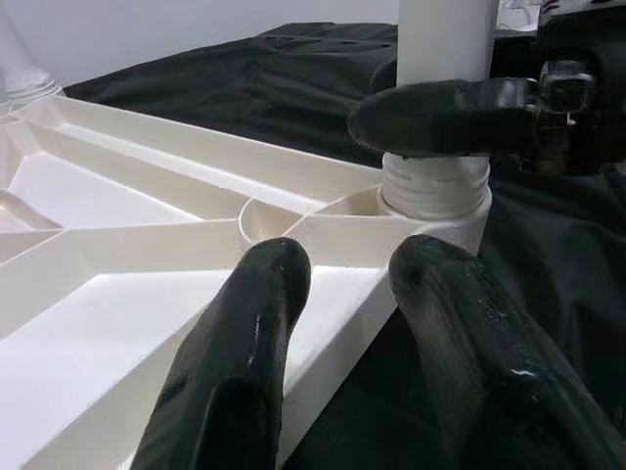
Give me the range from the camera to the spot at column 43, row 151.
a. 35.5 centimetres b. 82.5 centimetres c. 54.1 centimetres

a.

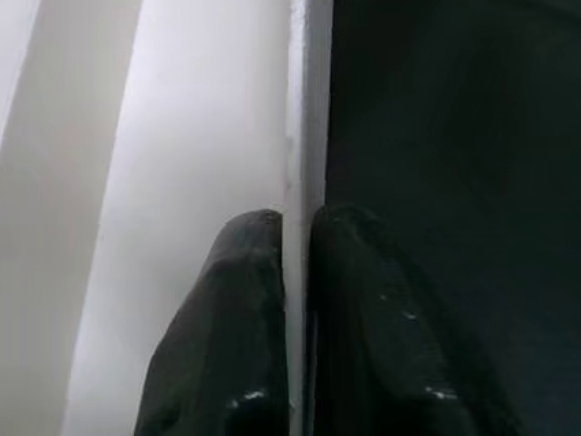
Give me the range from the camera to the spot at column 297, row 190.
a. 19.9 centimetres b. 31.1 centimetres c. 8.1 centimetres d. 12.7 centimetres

c.

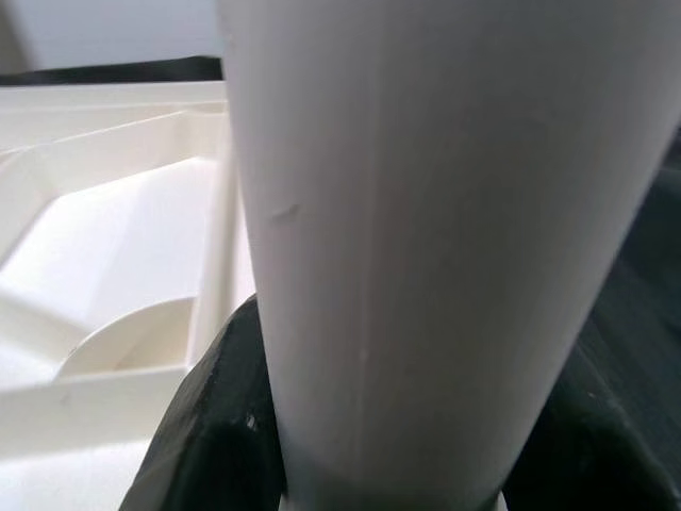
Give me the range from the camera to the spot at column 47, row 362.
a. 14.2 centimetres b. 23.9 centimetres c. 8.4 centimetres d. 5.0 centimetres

a.

